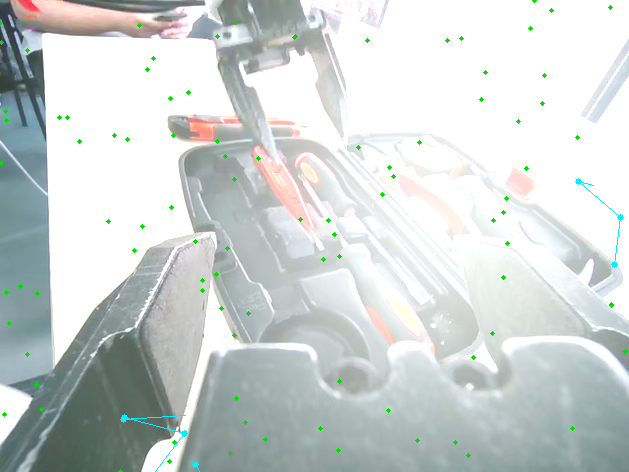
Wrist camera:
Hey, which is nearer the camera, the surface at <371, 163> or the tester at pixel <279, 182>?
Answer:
The tester at pixel <279, 182> sits closer.
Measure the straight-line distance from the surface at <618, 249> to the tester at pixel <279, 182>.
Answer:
That's roughly 34.0 cm.
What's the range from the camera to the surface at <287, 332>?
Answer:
The camera is 22.1 cm from the surface at <287, 332>.
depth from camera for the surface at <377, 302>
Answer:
Maybe 23.0 cm.
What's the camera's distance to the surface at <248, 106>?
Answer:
Somewhere near 28.6 cm.
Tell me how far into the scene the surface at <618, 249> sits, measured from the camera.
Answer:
Maybe 37.6 cm.
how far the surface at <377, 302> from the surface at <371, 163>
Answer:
16.1 cm or so.
